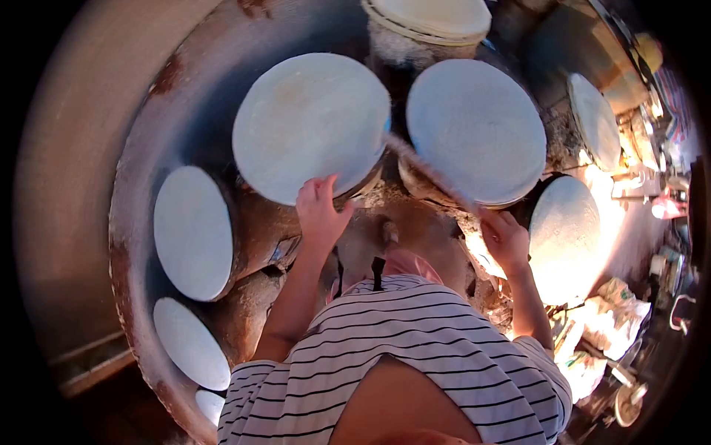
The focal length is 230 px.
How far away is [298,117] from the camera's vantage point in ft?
1.501

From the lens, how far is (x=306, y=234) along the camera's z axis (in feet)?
1.302

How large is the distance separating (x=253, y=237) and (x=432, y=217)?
3.285 ft

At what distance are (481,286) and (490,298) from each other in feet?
0.402

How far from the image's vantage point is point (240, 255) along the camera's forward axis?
1.630ft

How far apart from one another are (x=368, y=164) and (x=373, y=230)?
83.6 cm

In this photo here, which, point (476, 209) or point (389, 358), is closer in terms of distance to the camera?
point (389, 358)

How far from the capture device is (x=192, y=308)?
51.3 cm

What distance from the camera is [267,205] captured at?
0.686m

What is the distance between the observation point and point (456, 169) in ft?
1.469

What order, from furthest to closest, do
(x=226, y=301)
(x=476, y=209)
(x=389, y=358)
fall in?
(x=226, y=301) → (x=476, y=209) → (x=389, y=358)

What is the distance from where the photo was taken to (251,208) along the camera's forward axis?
1.958 feet

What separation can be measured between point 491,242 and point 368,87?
1.324ft

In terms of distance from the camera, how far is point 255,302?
2.559 ft

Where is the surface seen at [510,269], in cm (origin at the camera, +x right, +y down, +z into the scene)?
(26.2, 9.3, 32.4)

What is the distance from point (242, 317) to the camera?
2.184 ft

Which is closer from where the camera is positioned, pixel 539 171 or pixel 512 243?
pixel 512 243

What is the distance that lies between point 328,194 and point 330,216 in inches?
1.54

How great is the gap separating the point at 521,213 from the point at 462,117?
32.1 cm

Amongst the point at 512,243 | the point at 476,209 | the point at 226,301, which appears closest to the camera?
the point at 512,243

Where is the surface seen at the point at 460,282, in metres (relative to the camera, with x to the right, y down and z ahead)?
(0.621, 0.408, 1.257)

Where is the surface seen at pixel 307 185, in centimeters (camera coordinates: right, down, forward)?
(-9.3, -5.4, 39.8)
